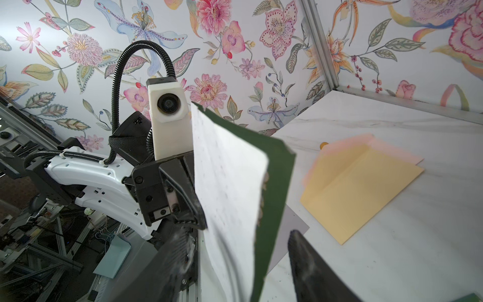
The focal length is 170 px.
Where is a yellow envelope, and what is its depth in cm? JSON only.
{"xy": [360, 188], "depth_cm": 38.3}
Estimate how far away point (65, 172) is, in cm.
29.4
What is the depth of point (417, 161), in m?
0.355
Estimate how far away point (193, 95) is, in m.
0.678
